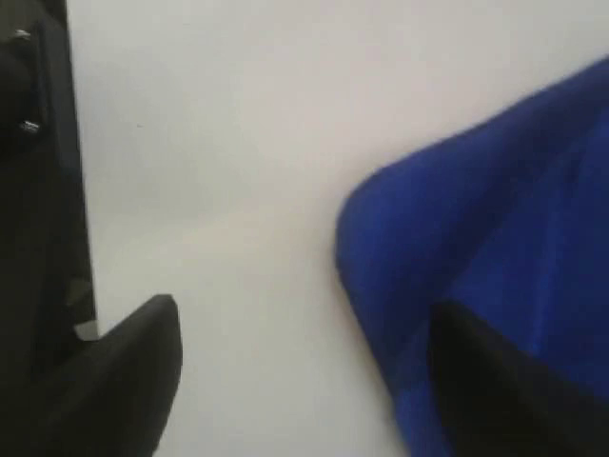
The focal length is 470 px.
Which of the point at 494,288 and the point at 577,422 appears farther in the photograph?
the point at 494,288

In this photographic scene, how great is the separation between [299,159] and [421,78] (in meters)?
0.065

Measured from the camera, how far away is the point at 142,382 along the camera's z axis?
0.315ft

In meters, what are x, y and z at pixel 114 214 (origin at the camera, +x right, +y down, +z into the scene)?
(-0.105, 0.004, 0.262)

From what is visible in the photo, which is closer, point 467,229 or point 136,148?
point 467,229

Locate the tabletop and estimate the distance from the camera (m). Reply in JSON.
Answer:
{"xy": [239, 143], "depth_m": 0.240}

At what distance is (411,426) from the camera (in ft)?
0.583

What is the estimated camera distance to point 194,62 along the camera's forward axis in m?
0.263

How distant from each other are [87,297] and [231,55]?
0.153 m

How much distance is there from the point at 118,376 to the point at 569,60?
19.0 cm

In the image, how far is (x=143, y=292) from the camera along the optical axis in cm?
24.3

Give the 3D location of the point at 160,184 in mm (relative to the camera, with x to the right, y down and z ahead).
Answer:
(-77, -13, 254)

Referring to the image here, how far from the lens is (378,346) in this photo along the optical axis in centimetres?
18.9

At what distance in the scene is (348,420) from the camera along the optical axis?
0.619ft

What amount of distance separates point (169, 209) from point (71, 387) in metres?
0.178

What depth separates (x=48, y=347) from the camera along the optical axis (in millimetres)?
264

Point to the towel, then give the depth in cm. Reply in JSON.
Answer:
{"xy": [495, 219], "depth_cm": 18.2}

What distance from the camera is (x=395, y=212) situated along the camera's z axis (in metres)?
0.195

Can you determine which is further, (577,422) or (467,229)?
(467,229)
